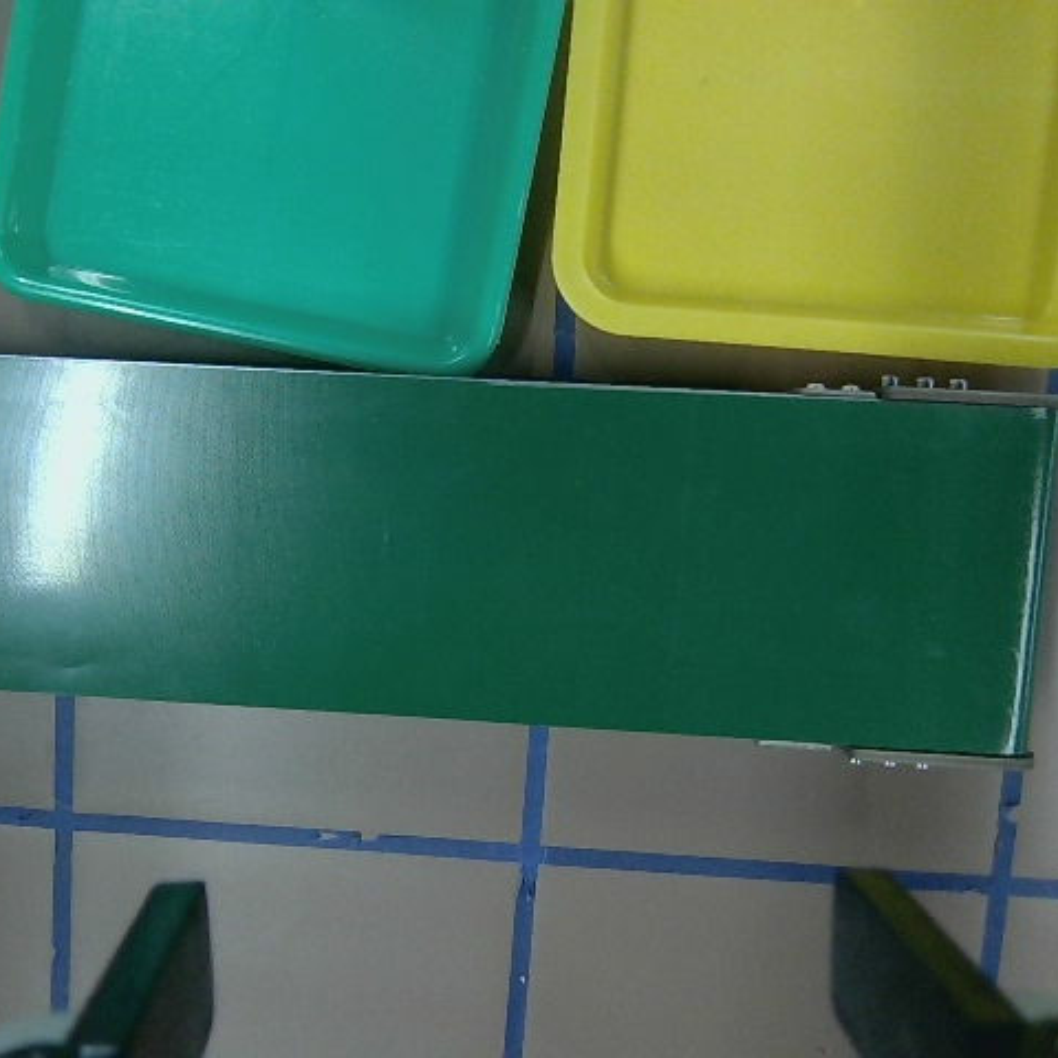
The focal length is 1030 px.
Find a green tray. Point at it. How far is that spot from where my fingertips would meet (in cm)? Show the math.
Where the fingertips would meet: pixel (514, 898), depth: about 16.0 cm
Green tray: pixel (285, 175), depth: about 49.9 cm
Ahead = object depth - fingertip depth = 49.9 - 16.0 = 33.9 cm
Right of the fingertips: about -8.6 cm
Down from the fingertips: about -23.0 cm
Total distance = sqrt(ahead^2 + right^2 + down^2) = sqrt(33.9^2 + (-8.6)^2 + (-23.0)^2) = 41.9 cm
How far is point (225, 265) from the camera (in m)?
0.50
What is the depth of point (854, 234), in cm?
48.8
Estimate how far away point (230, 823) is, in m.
0.54
